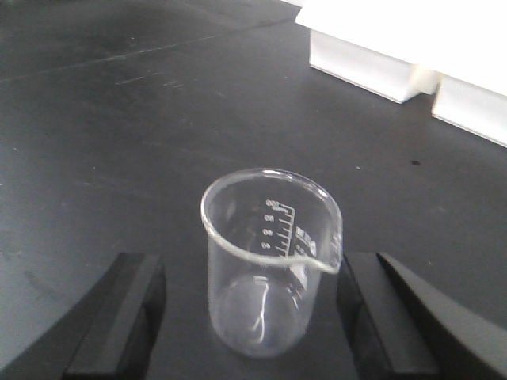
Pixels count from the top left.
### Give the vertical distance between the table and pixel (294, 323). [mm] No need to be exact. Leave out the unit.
15

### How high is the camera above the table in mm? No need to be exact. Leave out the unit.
187

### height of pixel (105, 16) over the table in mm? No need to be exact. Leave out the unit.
0

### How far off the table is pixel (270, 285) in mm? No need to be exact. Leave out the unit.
48

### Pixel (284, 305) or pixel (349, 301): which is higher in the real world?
pixel (349, 301)

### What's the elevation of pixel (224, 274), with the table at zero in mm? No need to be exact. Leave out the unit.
47

